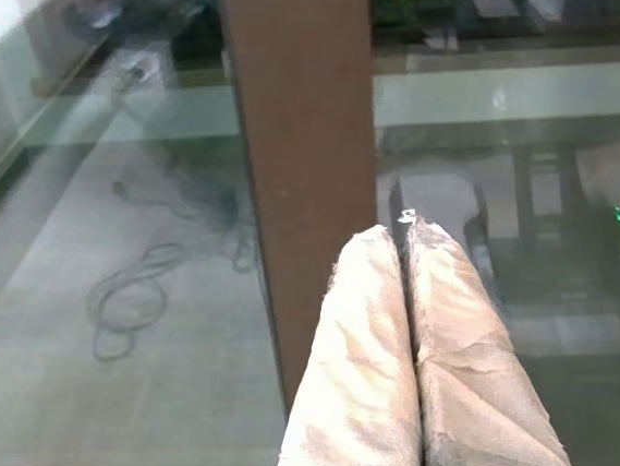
Seen from the camera, pixel (373, 207) lies further off than pixel (326, 43) by about 0.060 m.
From where the picture was taken, pixel (353, 187) is about 0.443 m away.
A straight line from pixel (239, 23) to pixel (353, 187) would be 0.120 m long.
Of pixel (239, 23) and pixel (311, 193), the lower depth value goes to pixel (239, 23).
